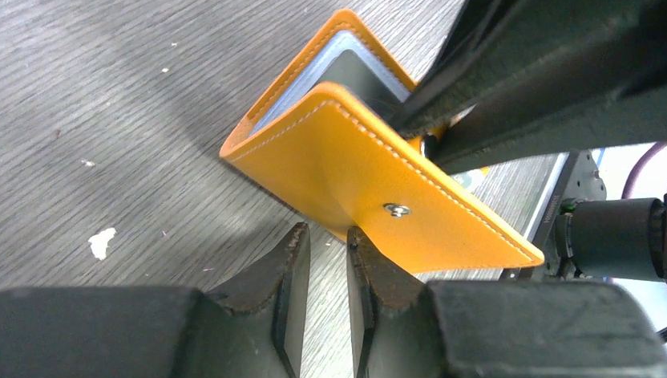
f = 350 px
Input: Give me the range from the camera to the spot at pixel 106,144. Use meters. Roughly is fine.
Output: Roughly 0.12 m.
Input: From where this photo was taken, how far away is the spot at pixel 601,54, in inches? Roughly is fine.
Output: Roughly 3 in.
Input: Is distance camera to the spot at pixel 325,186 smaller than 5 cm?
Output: No.
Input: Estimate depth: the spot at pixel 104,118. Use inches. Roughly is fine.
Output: Roughly 5 in.
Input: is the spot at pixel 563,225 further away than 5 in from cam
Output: Yes.
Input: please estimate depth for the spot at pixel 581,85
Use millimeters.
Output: Roughly 82 mm.
